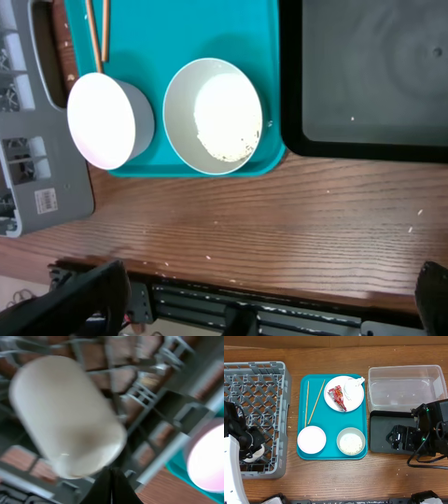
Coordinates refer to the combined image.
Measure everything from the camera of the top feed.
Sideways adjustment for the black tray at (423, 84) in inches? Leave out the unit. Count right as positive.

+5.4

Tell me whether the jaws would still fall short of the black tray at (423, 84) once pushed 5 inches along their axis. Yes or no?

Yes.

